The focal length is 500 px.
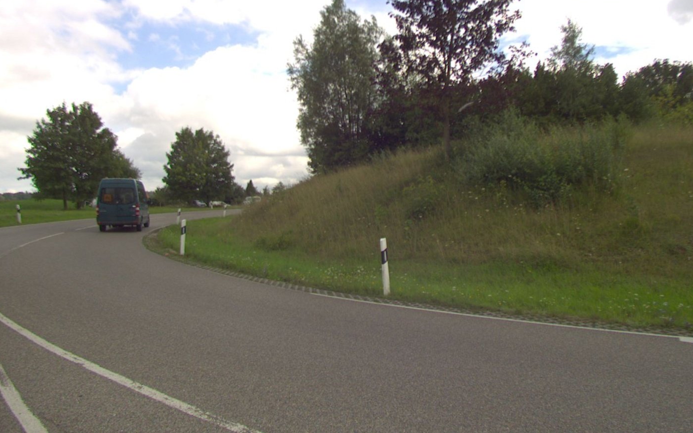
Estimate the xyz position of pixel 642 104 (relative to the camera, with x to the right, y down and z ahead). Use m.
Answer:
(14.41, -5.33, 24.41)

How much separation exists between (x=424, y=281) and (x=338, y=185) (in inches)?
381

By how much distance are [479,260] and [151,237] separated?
54.0 feet

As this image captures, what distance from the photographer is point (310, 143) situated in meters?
28.2

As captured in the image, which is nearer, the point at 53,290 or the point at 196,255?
the point at 53,290

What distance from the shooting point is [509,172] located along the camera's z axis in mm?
14920

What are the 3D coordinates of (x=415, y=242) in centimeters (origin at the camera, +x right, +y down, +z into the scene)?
(190, 69, 1378)

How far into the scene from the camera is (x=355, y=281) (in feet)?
37.4

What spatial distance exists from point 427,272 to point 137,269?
709cm

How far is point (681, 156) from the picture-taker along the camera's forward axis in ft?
49.4

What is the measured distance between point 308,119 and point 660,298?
65.6 feet

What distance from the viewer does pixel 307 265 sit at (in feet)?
47.1

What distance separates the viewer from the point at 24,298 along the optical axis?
7.88 metres

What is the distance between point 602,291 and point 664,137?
10.2 m

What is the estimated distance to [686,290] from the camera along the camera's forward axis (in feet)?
31.6

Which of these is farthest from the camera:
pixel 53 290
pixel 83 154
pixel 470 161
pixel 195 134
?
pixel 195 134

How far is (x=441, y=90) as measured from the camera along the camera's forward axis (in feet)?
54.1

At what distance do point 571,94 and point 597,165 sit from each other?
13.2 metres

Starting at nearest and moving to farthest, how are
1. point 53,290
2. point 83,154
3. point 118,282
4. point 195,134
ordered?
point 53,290 < point 118,282 < point 83,154 < point 195,134

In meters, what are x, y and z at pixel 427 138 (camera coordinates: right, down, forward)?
(4.28, -4.03, 26.20)

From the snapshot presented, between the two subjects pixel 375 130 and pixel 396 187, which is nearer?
pixel 396 187

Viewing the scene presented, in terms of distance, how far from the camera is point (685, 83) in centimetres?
4028

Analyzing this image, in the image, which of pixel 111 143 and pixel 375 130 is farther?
pixel 111 143
